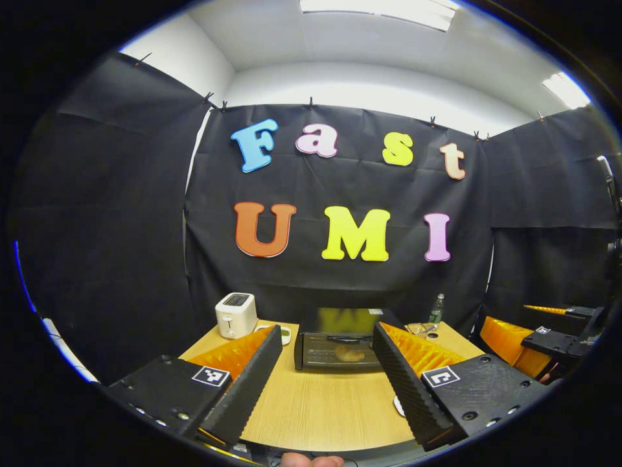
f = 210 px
<question>What depth would a depth sensor at the camera report for point column 224, row 261?</question>
<answer>From the viewpoint of this photo, point column 224, row 261 is 928 mm away.</answer>
<question>Which is closer to the camera if you compare point column 453, row 306 and point column 249, row 331?</question>
<answer>The nearer to the camera, of point column 453, row 306 and point column 249, row 331, is point column 249, row 331.</answer>
<question>How far apart, point to point, are point column 249, row 331 and point column 453, row 306?</question>
<answer>A straight line from point column 249, row 331 to point column 453, row 306 would be 1026 mm long.</answer>
<question>Tell me which of point column 172, row 226 and point column 207, row 284 is more distant from the lens.</question>
<answer>Out of point column 172, row 226 and point column 207, row 284, the one further from the camera is point column 207, row 284.</answer>
<question>How far is it from point column 207, row 284 over to point column 476, row 302?</question>
<answer>The Euclidean distance from point column 207, row 284 to point column 476, row 302 measures 1451 mm.</answer>
<question>Tell me the distance between the camera and point column 476, row 302.</question>
<answer>In camera coordinates, point column 476, row 302 has a depth of 821 mm.</answer>
<question>How far off is point column 224, row 261 from point column 172, row 226?</question>
<answer>distance from point column 172, row 226 to point column 224, row 261 is roughly 320 mm</answer>
<question>What's the depth to point column 481, row 165?</question>
<answer>The range from the camera to point column 481, row 165 is 856 mm.</answer>
